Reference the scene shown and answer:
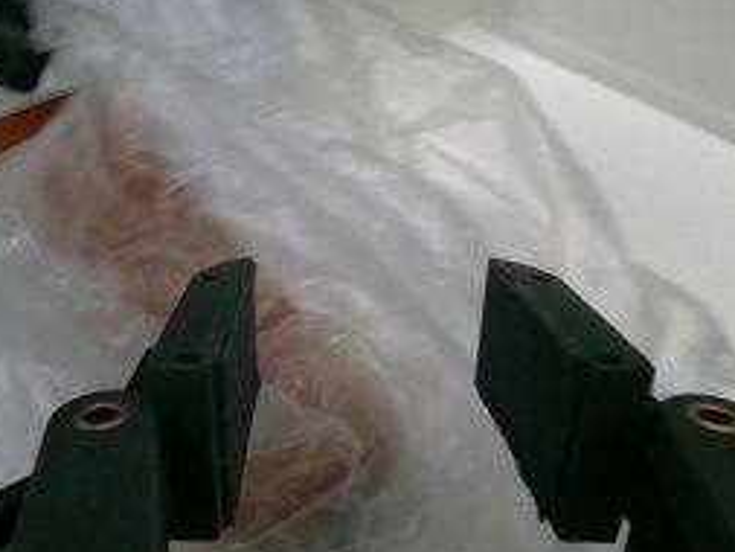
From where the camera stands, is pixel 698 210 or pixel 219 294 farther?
pixel 698 210

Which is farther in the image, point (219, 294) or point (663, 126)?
point (663, 126)

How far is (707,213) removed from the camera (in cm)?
28.7

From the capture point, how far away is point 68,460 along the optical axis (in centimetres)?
6.0

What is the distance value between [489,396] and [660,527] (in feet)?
0.13

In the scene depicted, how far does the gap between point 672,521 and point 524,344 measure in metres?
0.03

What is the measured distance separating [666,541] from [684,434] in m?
0.01

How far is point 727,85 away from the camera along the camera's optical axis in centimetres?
32.8

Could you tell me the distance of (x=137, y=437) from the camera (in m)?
0.06

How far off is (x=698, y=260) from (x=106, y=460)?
0.26m

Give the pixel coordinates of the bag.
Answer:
(312, 158)

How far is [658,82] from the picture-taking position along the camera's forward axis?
348 mm

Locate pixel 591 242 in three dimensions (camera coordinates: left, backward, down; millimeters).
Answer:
(-92, -270, -14)

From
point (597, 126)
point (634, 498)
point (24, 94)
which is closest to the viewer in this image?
point (634, 498)

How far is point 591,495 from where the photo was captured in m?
0.08

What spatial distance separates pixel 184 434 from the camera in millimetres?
73

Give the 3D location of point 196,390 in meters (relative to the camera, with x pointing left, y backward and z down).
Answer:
(0.020, -0.072, 0.013)

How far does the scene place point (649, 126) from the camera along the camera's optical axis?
0.33 metres
